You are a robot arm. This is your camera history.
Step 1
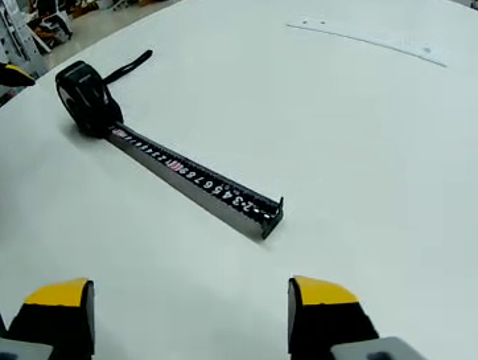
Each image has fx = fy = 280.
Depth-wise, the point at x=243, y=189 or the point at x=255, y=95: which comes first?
The point at x=243, y=189.
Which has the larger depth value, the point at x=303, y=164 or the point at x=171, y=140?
The point at x=171, y=140.
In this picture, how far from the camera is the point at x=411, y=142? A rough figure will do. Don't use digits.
Twenty-four centimetres.
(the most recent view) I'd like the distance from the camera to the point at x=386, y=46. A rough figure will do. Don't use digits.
Thirty-seven centimetres.
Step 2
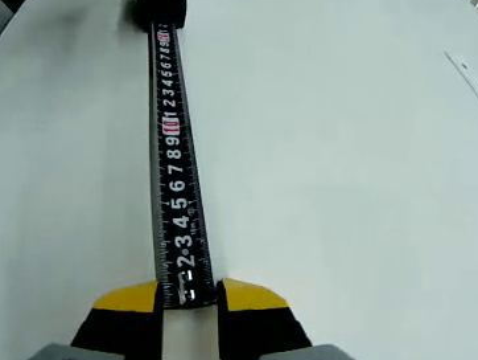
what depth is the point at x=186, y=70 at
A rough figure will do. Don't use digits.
Twenty centimetres.
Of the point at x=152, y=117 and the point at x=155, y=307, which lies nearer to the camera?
The point at x=155, y=307.
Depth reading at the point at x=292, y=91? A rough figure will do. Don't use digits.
Twenty centimetres.
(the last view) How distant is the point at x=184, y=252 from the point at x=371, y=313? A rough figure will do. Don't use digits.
Eleven centimetres.
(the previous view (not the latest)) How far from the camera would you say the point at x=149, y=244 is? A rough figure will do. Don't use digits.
Twenty-one centimetres.
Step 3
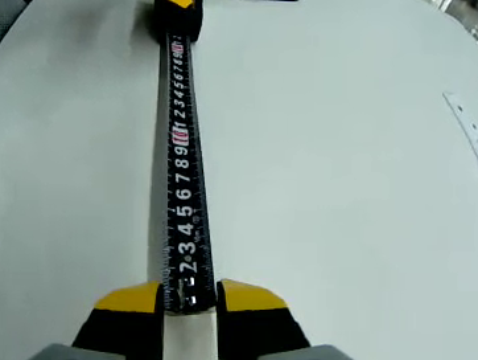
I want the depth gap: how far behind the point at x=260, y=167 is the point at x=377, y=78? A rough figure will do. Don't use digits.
Nine centimetres.
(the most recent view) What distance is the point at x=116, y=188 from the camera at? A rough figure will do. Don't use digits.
Sixteen centimetres.
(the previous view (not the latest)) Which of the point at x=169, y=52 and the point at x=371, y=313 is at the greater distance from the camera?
The point at x=169, y=52.
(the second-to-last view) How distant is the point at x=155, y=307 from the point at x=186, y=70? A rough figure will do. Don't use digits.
Eighteen centimetres.
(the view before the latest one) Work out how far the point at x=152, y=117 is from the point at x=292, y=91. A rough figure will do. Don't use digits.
Eleven centimetres.
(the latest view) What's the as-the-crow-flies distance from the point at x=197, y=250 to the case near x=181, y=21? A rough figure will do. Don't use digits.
Twenty centimetres.
